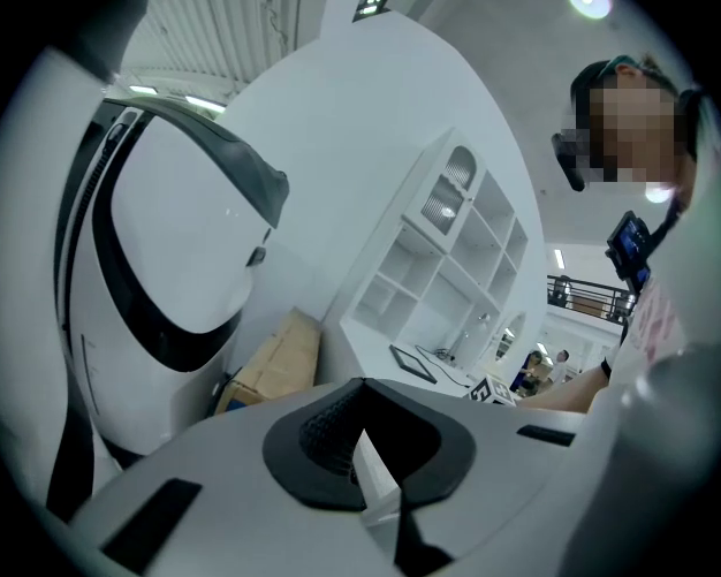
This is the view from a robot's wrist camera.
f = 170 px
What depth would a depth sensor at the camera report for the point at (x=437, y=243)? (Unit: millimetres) Approximately 740 mm.
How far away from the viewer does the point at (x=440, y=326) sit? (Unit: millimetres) Approximately 1161 mm.
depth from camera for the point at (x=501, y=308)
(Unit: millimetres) Approximately 1005 mm.
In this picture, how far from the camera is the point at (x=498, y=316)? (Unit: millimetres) Approximately 1007 mm.
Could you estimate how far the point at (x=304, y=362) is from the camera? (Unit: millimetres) Approximately 428 mm.
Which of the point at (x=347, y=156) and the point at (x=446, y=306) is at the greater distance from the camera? The point at (x=446, y=306).
